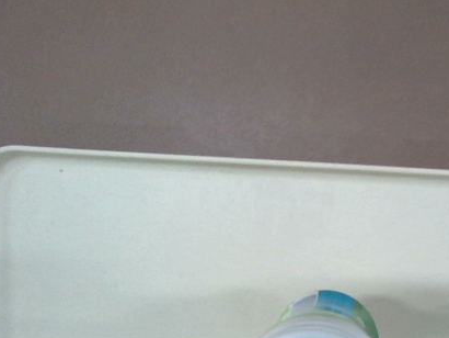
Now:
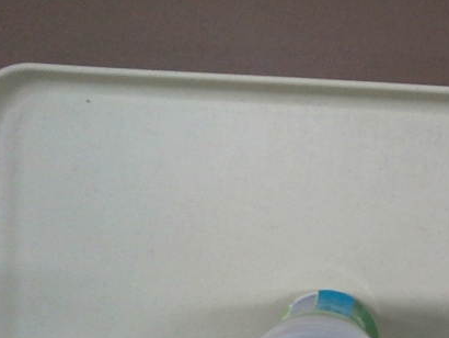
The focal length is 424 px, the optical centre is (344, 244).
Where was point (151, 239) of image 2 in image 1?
[112, 277]
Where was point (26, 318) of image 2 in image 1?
[19, 337]
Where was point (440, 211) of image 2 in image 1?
[332, 255]
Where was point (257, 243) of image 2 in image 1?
[193, 280]
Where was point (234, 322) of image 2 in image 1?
out of view
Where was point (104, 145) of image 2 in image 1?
[73, 204]
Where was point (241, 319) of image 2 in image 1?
out of view
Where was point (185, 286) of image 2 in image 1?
[139, 313]
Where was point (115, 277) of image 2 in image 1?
[86, 305]
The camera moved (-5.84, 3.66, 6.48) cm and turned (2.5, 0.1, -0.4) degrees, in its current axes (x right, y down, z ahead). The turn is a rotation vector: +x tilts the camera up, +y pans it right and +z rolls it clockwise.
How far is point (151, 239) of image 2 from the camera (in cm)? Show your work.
Match in image 1: (112, 277)
Lens distortion: small
Without the rotation = (112, 277) rotated by (-2.5, -0.1, 0.4) degrees = (110, 294)
Disparity in y = 294 - 239 = 55 px
Pixels from centre = 294 - 244 = 50 px
Depth = (focal length * move down - pixels from centre * move ahead) / disparity = (424 * 3.66 - 50 * 6.48) / 55 = (1551.84 - 324) / 55 = 1227.84 / 55 = 22.3 cm
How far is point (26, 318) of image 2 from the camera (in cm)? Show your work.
Match in image 1: (19, 337)
Lens distortion: too large to triangulate
Estimated depth: about 22.6 cm
